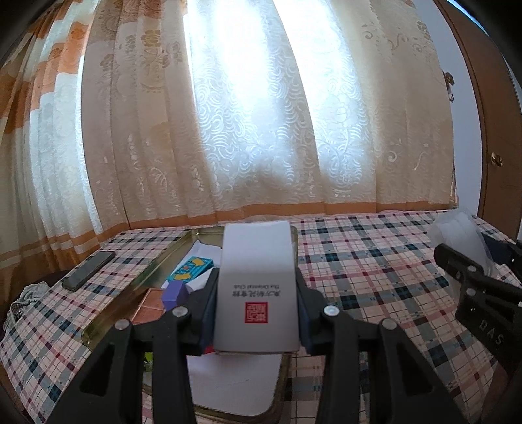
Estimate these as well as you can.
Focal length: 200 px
how wide would u say the white box at 256,311 is
(Unit: centimetres) Number only. Answer: 3.9
At what distance from the camera does the gold tin tray at 122,307 appear (centimetres)? Number only. Answer: 18.7
